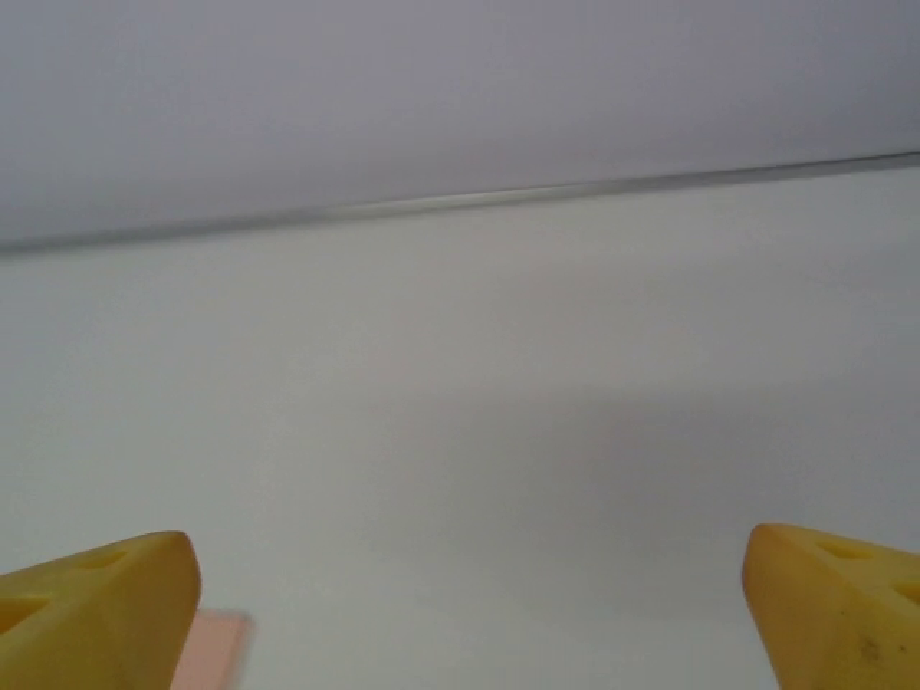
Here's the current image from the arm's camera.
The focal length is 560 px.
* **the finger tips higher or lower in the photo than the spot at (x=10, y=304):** lower
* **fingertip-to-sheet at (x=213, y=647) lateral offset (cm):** left: 11.3
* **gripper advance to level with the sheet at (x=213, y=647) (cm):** 9.4
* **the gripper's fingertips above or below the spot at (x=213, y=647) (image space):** above
